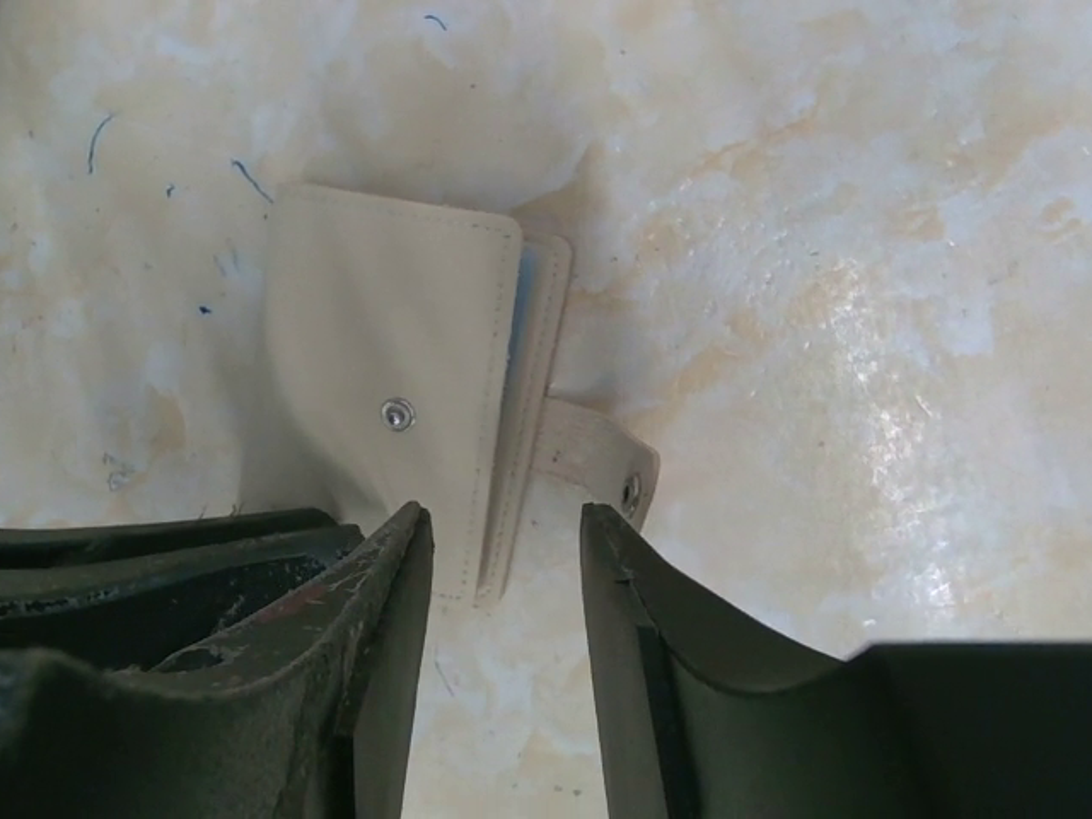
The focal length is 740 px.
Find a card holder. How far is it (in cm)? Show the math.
Location: (413, 289)
Edges: (365, 196), (513, 548)
Size in pixels = √((513 - 365)² + (548 - 196)²) = 382 px
Actual size ≈ 10.0 cm
Distance from the camera = focal length × actual size / size in pixels = 740 × 10.0 / 382 = 19.4 cm
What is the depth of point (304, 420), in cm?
19.3
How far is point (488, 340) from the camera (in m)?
0.175
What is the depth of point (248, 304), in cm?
21.2
